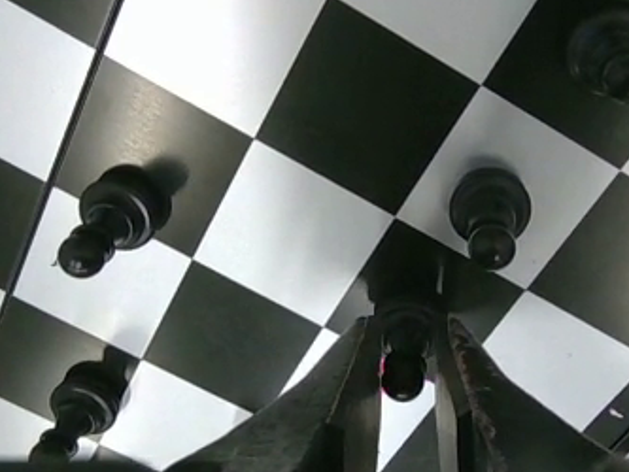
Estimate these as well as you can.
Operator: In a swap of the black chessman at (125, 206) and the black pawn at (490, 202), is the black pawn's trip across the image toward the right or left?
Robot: Left
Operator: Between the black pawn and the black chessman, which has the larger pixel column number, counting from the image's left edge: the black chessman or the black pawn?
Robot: The black pawn
